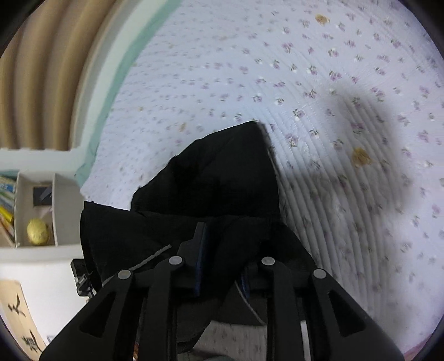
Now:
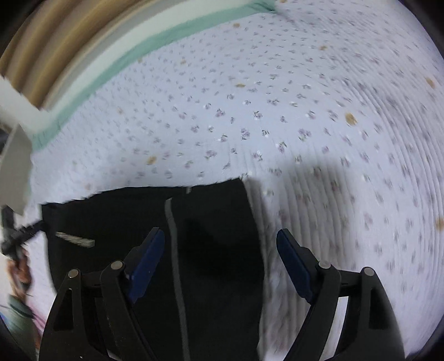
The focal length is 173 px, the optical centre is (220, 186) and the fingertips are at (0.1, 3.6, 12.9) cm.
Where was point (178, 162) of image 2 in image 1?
[204, 115]
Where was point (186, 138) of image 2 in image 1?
[202, 96]
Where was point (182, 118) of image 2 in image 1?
[193, 84]
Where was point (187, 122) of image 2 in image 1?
[199, 84]
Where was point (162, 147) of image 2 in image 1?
[187, 113]
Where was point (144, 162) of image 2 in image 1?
[177, 131]
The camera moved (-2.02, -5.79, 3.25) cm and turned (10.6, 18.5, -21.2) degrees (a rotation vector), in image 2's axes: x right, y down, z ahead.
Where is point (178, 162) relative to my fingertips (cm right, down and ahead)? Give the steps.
Match in image 1: (204, 115)
Lens distortion: too large to triangulate
Estimated depth ≈ 27.4 cm
Right of the camera ≈ -6.8 cm
Down from the camera ≈ -4.0 cm
From the fingertips = (right, down, depth) - fingertips = (-6.8, -4.0, 27.4) - (0.1, 3.6, 12.9) = (-6.9, -7.6, 14.5) cm
Between the fingers? no
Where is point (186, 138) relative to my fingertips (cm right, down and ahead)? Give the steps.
Match in image 1: (202, 96)
Lens distortion: too large to triangulate
Estimated depth ≈ 28.7 cm
Right of the camera ≈ -5.9 cm
Down from the camera ≈ -8.3 cm
From the fingertips = (right, down, depth) - fingertips = (-5.9, -8.3, 28.7) - (0.1, 3.6, 12.9) = (-6.0, -11.9, 15.8) cm
Between the fingers? no
